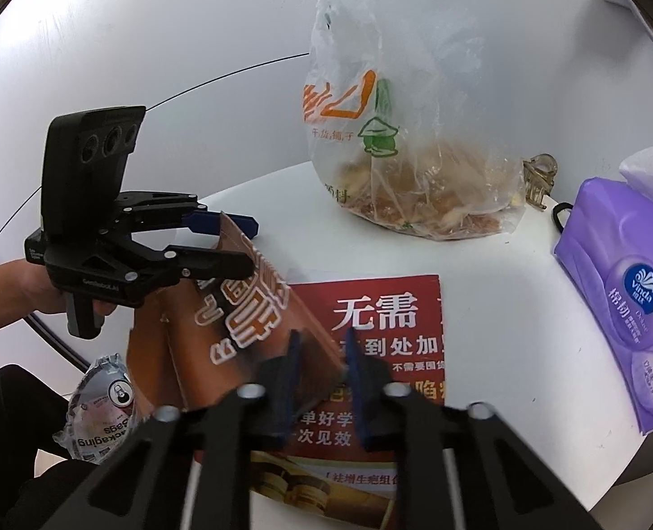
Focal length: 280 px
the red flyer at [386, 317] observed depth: 5.4 inches
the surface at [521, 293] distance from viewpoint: 5.0 inches
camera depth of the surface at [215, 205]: 10.9 inches
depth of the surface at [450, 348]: 4.6 inches
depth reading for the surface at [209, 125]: 14.5 inches
